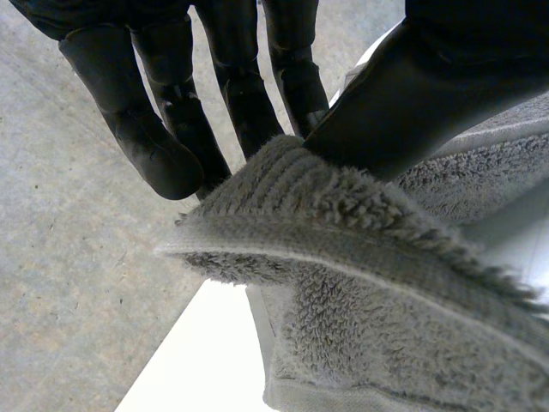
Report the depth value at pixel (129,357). Approx. 22 inches.
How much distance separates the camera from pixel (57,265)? Approx. 21 inches.
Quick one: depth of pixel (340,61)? Approx. 34 inches.
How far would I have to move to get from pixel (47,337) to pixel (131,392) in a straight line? Approx. 6 inches.
